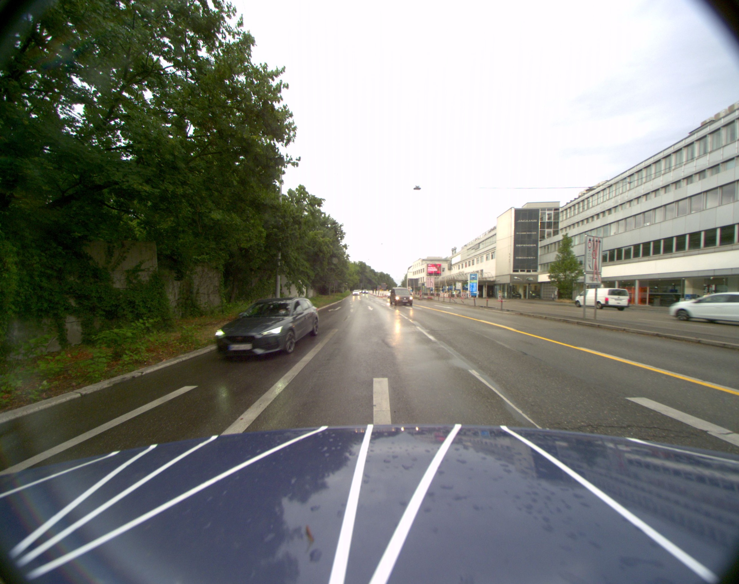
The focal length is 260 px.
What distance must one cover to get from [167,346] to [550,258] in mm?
58116

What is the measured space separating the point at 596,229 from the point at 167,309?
5034 centimetres

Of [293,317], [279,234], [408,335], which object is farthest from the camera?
[279,234]

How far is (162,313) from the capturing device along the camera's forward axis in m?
8.81

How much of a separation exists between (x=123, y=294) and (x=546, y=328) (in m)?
15.3

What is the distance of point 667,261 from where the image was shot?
26522mm

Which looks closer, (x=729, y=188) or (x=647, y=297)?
(x=729, y=188)

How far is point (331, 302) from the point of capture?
32800 mm

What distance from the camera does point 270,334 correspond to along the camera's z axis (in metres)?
6.24

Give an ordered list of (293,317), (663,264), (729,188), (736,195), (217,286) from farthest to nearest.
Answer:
1. (663,264)
2. (729,188)
3. (736,195)
4. (217,286)
5. (293,317)

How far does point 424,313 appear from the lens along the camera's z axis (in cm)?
1751

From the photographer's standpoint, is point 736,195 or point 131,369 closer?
point 131,369

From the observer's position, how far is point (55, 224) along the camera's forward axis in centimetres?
611

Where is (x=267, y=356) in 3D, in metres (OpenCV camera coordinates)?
(-2.43, 1.42, 6.07)

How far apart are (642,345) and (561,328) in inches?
132

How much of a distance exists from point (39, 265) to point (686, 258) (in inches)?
1664

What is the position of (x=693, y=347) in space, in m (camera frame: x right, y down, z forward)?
(8.51, 1.40, 6.85)

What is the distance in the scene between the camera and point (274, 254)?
19.3 metres

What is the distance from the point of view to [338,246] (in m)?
37.3

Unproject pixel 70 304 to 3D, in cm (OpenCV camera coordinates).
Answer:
(-839, 27, 725)

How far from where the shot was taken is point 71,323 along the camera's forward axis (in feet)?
23.8

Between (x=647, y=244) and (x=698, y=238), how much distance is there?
742cm

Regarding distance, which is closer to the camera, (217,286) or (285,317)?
(285,317)
